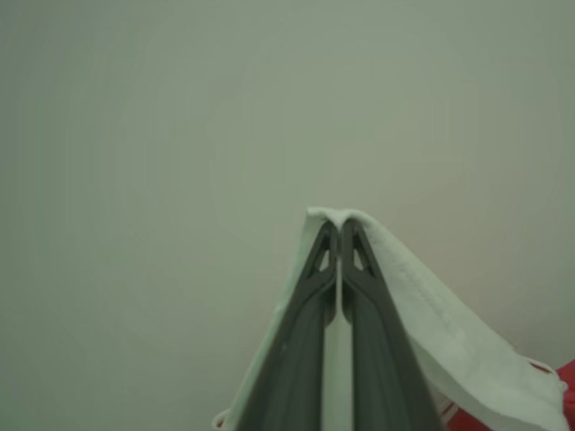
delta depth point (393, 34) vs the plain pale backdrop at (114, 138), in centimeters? About 8.8 centimeters further away.
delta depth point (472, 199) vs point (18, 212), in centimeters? About 10.6 centimeters further away.
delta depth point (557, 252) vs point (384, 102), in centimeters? About 10.0 centimeters further away.
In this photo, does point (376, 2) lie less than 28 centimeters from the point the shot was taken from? nope
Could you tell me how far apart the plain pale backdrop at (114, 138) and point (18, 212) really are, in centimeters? I get 9.6 centimeters.
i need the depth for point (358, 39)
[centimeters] Maybe 37.6 centimeters.
